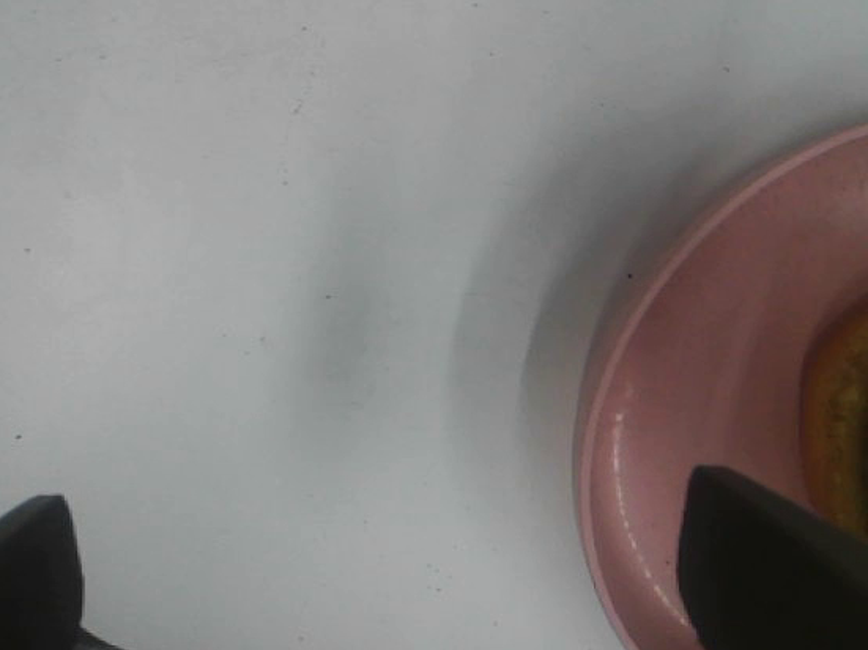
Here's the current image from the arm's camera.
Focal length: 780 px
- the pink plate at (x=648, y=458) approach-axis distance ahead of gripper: 12.3 centimeters.
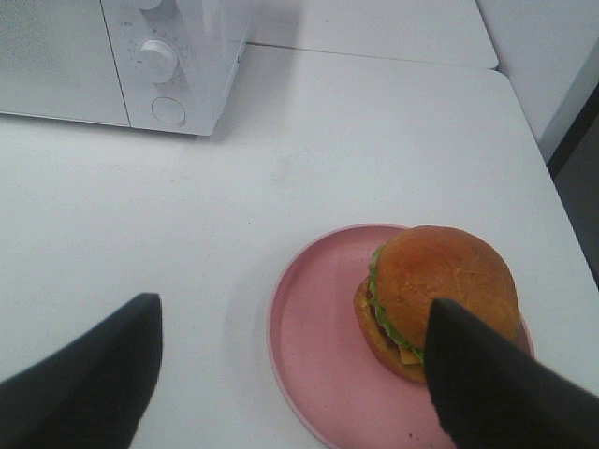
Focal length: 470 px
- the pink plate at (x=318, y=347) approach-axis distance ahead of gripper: 20.5 centimeters.
